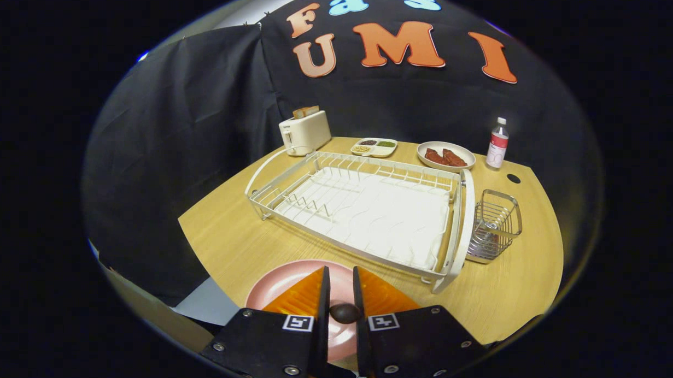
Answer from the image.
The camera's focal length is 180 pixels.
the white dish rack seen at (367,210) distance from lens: 33.0 centimetres
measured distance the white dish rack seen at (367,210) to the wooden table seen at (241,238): 26.9 centimetres
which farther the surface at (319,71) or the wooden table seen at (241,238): The surface at (319,71)
